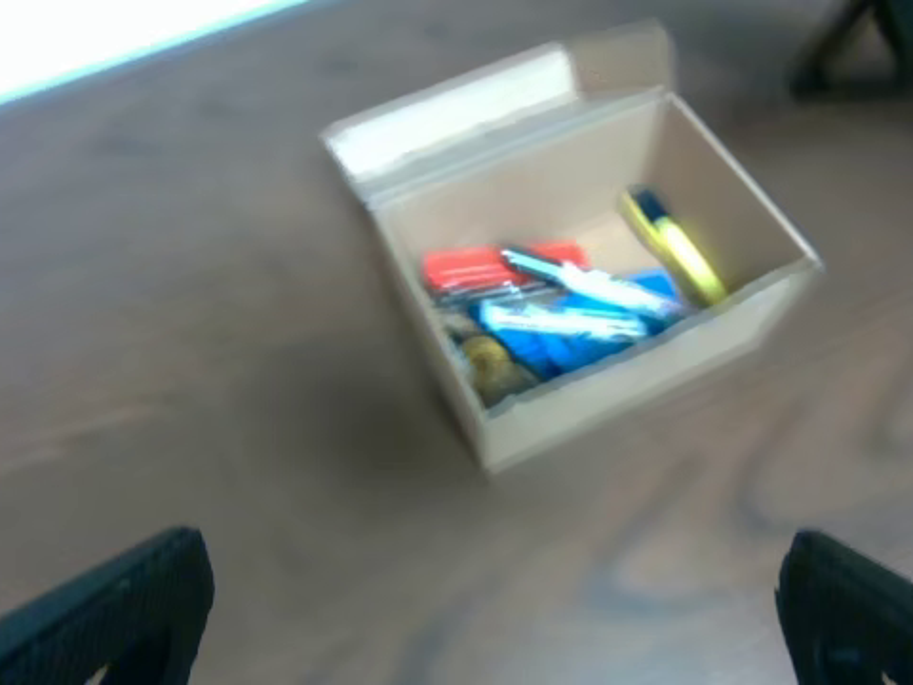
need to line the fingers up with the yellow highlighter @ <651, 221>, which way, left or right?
Pretty sure it's right.
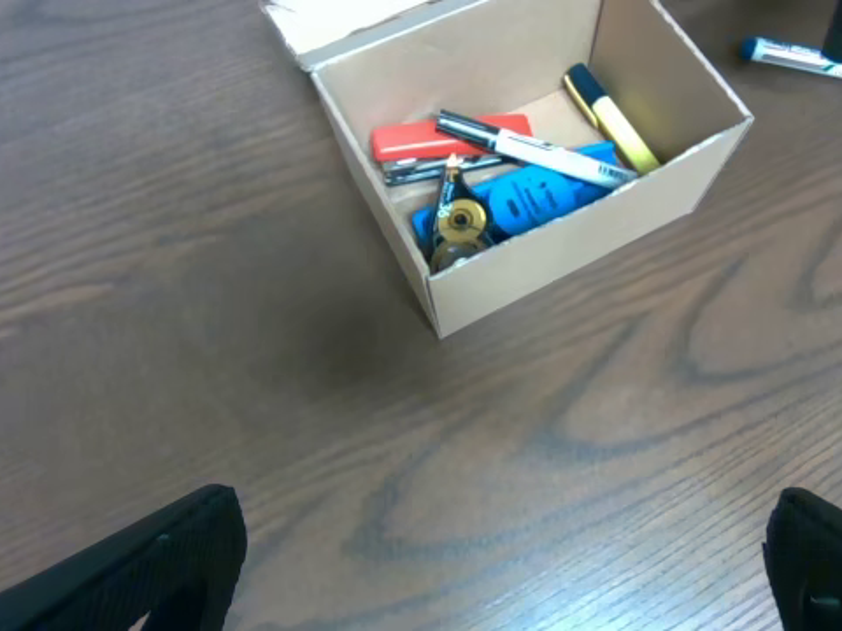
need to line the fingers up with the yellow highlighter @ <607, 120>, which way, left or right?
Pretty sure it's right.
